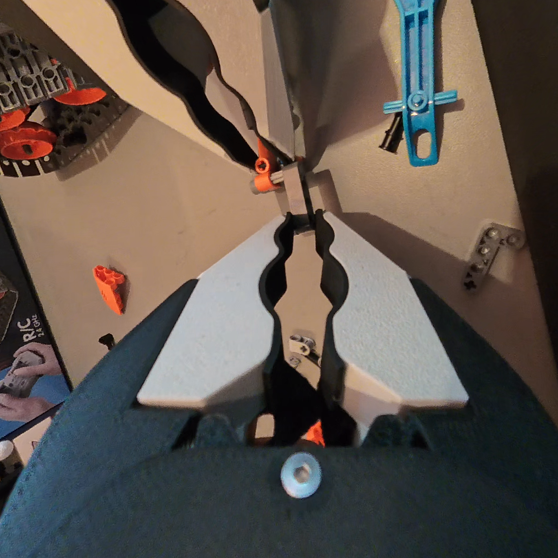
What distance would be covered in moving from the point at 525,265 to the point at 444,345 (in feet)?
0.30

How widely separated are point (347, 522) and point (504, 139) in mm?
137

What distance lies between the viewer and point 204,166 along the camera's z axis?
0.657 feet

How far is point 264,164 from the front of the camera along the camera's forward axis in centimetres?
15.1

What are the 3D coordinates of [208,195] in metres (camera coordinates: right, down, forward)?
(-0.043, -0.054, 0.207)

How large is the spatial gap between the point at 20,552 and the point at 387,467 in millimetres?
52

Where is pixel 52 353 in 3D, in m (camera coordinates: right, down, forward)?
(-0.234, 0.075, 0.373)

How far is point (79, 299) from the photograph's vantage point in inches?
12.73

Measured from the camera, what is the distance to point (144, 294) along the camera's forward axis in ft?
0.89

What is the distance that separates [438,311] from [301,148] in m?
0.12

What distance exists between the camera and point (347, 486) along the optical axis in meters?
0.05

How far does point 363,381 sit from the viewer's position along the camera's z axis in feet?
0.22

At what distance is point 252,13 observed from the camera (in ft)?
0.30

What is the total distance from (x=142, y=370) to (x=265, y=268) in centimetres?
4.1

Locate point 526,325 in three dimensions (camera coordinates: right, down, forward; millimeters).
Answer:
(110, 20, 140)

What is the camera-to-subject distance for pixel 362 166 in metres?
0.15

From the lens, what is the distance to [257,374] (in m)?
0.07
